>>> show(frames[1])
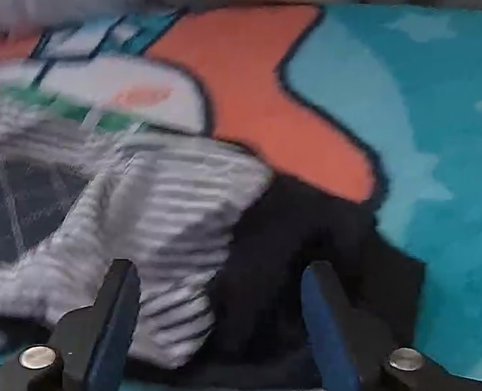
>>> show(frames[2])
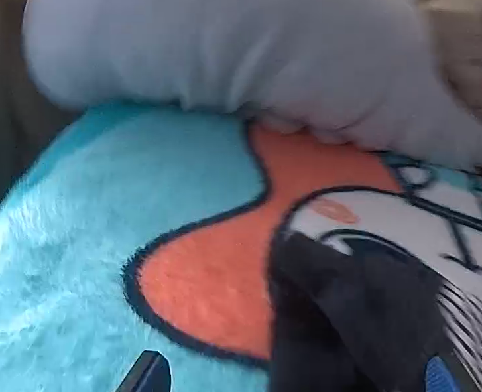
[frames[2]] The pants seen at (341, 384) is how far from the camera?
Around 0.175 m.

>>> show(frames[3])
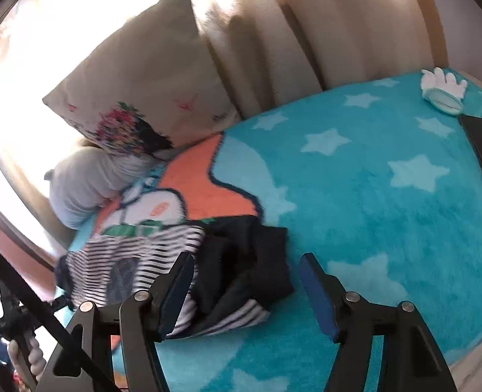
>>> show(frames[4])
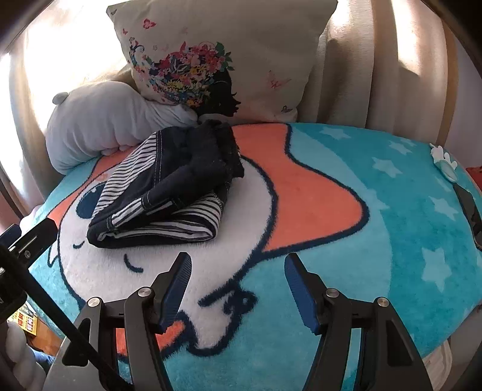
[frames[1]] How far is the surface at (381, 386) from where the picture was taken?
Approximately 0.075 m.

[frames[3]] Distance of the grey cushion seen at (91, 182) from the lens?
Maybe 0.396 m.

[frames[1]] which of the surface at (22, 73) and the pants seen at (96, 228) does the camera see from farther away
Looks like the surface at (22, 73).

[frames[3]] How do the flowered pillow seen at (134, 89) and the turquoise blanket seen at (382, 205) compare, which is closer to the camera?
the turquoise blanket

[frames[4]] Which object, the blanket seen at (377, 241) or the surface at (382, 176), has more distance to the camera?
Looks like the surface at (382, 176).

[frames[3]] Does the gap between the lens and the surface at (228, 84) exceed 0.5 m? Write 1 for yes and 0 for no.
0

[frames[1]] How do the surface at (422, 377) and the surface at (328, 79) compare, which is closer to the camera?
The nearer one is the surface at (422, 377).

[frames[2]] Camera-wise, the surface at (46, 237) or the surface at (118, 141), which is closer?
The surface at (46, 237).

